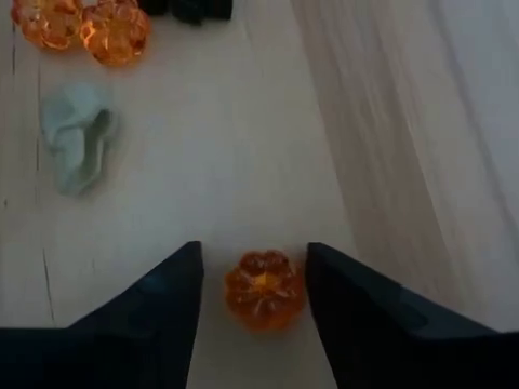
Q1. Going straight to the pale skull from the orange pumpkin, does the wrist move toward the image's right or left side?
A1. left

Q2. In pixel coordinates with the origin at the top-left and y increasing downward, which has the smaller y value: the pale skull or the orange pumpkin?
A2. the pale skull

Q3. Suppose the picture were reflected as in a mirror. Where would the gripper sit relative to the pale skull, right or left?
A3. left

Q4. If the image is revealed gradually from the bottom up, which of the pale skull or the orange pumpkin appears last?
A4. the pale skull

